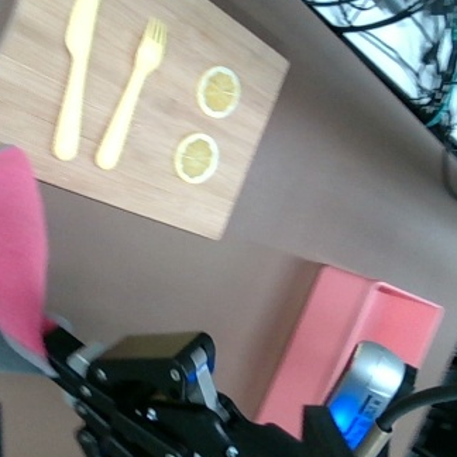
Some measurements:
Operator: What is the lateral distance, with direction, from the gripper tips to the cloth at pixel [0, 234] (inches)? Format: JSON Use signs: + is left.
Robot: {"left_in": 5}
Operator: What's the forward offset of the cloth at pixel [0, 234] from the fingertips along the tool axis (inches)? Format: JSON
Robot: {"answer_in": 11}
